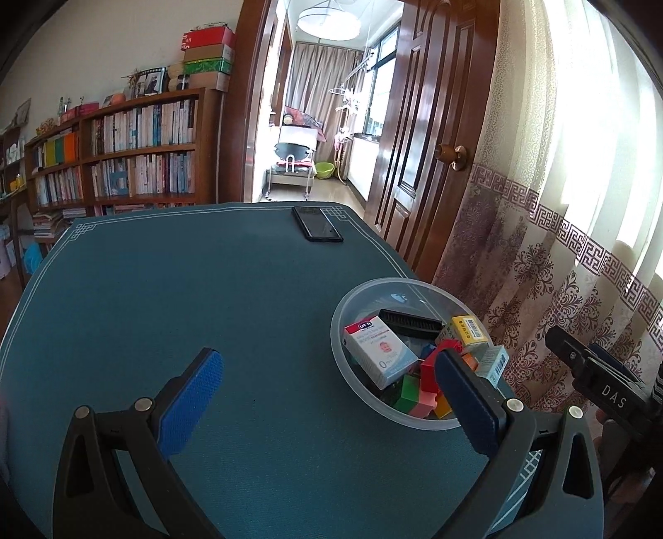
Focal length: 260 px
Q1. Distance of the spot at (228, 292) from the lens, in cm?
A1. Approx. 33.8 cm.

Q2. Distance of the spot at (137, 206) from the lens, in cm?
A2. Approx. 101.6 cm.

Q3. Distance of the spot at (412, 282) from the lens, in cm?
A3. Approx. 36.3 cm.

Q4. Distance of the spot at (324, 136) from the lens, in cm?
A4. Approx. 423.1 cm.

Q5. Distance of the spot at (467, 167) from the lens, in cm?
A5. Approx. 54.4 cm.

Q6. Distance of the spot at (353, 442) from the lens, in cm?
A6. Approx. 20.4 cm.

